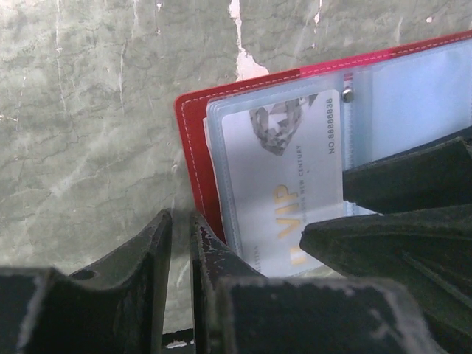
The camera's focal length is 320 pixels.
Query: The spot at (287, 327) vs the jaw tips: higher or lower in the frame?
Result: lower
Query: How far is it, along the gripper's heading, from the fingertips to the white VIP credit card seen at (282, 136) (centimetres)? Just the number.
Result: 2.0
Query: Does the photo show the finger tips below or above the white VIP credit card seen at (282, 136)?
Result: below
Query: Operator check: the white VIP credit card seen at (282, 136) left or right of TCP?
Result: right
